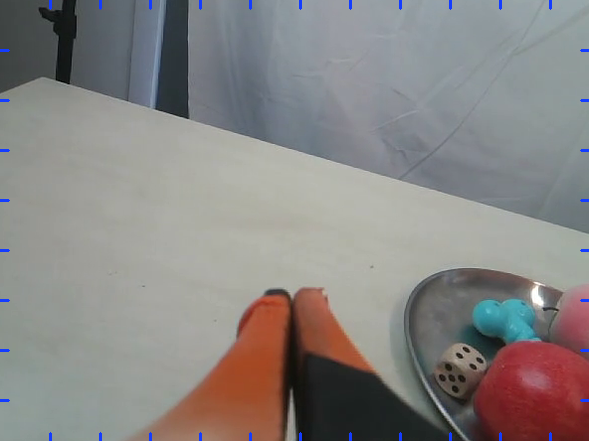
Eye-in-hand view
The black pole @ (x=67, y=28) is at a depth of 72.2 centimeters.
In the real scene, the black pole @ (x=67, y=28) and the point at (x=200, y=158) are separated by 33.1 centimeters, point to point.
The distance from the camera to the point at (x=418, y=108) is 78.4 centimeters.
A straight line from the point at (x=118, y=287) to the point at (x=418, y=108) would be 57.1 centimeters long.
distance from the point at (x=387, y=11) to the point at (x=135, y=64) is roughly 58.8 centimeters
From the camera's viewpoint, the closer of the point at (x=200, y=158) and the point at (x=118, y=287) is the point at (x=118, y=287).
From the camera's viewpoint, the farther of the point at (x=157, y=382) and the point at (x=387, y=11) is the point at (x=387, y=11).
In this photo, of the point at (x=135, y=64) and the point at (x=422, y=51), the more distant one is the point at (x=135, y=64).
